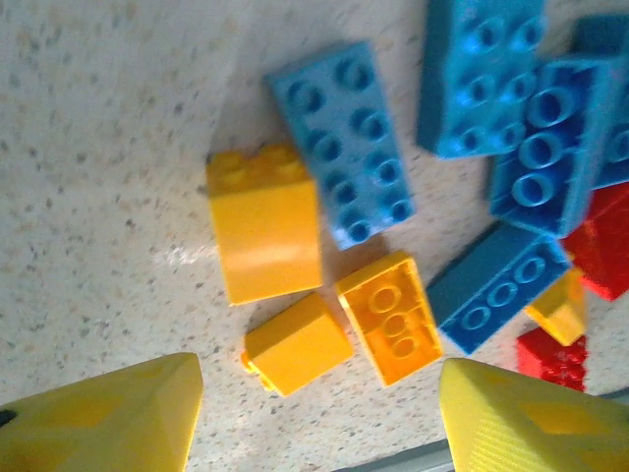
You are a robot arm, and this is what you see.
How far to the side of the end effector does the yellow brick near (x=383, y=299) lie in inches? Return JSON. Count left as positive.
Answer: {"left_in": -1.0}
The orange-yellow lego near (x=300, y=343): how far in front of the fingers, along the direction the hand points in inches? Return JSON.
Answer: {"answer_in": 2.2}
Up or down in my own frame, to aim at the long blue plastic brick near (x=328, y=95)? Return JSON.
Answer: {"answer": "up"}
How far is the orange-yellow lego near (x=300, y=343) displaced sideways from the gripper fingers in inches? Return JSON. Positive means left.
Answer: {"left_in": 0.3}
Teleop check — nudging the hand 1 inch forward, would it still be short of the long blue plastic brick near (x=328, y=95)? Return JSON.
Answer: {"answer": true}
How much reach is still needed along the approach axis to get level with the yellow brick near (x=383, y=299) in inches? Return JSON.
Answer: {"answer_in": 2.4}
